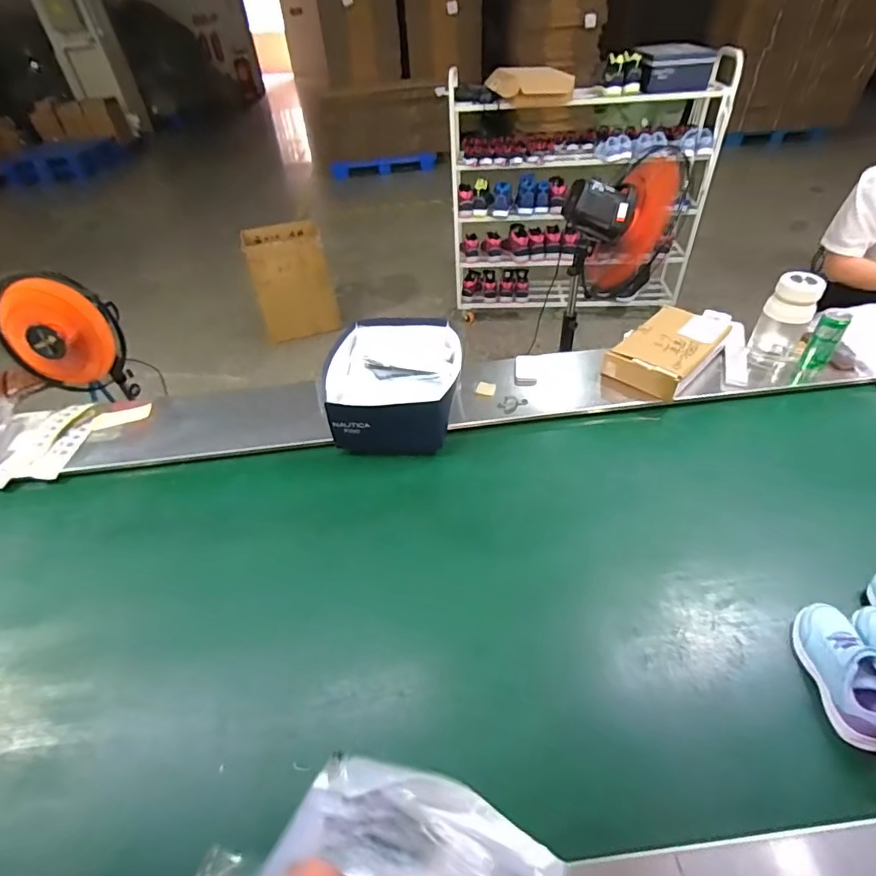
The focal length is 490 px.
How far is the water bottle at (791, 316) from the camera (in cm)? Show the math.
Endpoints: (808, 272), (765, 358)
Physical size ~ 23.3 cm
Size in pixels = sqrt((808 - 765)**2 + (358 - 272)**2) = 96 px
Distance from the camera = focal length * physical size / size in pixels = 490 * 23.3 / 96 = 118.9 cm
